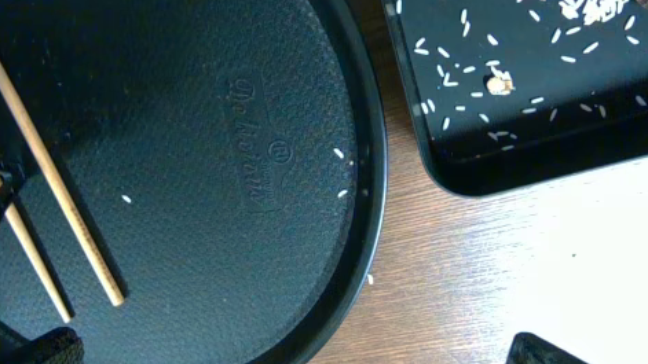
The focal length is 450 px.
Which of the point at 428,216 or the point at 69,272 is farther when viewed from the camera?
the point at 69,272

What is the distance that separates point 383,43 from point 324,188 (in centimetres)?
8.8

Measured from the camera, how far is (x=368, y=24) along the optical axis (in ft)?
0.798

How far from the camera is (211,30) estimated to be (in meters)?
0.248

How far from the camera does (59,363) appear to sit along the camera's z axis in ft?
0.268

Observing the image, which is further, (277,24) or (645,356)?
(645,356)

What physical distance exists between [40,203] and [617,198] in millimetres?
354

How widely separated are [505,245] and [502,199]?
2.8cm

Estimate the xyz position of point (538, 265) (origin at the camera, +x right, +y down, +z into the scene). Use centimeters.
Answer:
(12.6, 5.0, 27.1)

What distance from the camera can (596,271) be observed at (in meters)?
0.268

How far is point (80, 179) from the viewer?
279mm

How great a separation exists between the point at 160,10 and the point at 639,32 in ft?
0.818

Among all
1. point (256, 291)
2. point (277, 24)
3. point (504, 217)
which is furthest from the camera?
point (256, 291)

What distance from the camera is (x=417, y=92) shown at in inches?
9.62

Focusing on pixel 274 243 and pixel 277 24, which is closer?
pixel 277 24

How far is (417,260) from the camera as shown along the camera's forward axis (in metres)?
0.276

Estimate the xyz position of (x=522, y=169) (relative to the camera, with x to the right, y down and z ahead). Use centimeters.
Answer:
(10.0, -0.6, 23.3)

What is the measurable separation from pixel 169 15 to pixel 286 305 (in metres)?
0.189

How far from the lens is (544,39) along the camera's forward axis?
0.234 meters

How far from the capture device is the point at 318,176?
263mm

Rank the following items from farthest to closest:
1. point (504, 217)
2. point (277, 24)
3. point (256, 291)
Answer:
point (256, 291) → point (504, 217) → point (277, 24)

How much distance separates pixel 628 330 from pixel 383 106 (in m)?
0.199

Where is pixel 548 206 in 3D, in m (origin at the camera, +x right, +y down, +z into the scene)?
(0.126, 0.014, 0.261)
